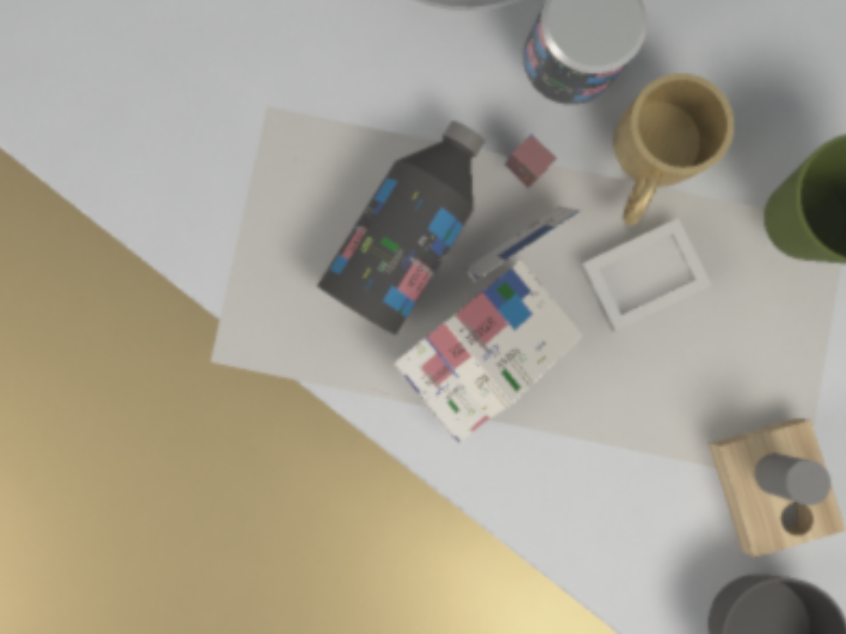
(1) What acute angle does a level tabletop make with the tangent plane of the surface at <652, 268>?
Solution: 0°
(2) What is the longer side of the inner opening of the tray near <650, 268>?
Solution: 6.3 cm
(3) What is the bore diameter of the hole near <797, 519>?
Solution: 2.4 cm
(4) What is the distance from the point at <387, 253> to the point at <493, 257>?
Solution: 9.2 cm
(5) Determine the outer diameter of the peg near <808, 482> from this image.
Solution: 3.0 cm
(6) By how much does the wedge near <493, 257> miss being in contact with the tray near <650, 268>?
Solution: 3.3 cm
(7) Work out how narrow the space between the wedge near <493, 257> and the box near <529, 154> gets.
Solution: 2.5 cm
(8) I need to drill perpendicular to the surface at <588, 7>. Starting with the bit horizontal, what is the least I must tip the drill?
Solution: 90°
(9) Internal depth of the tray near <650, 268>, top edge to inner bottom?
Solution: 0.8 cm
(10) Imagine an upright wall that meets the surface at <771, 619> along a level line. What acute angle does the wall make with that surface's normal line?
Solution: 0°
